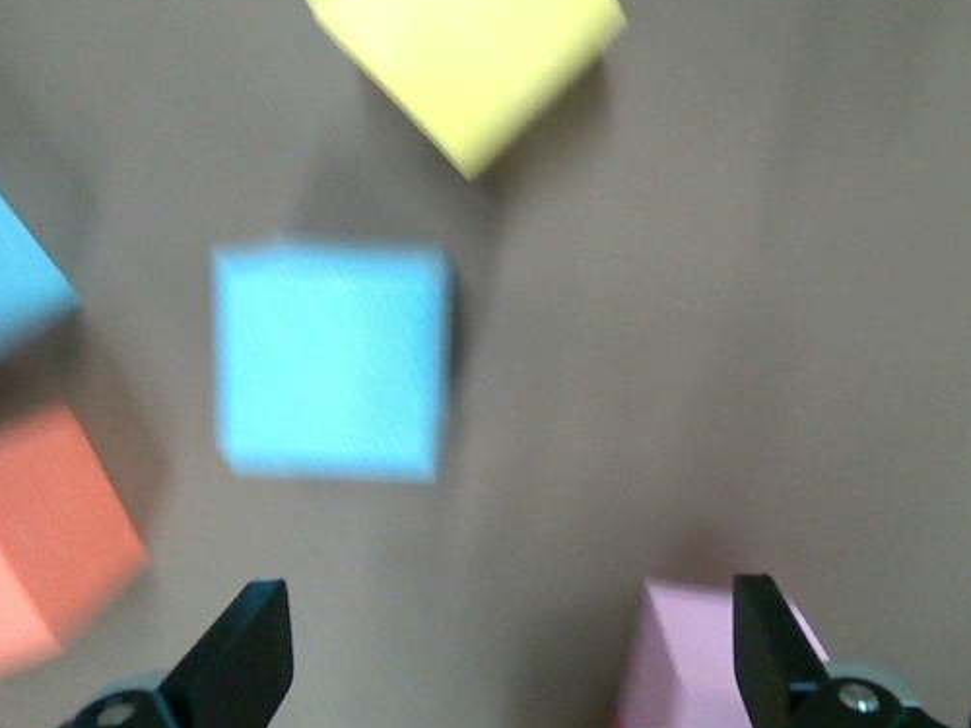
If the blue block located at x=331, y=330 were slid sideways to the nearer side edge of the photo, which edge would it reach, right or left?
Left
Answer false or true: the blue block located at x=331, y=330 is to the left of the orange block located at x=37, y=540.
False
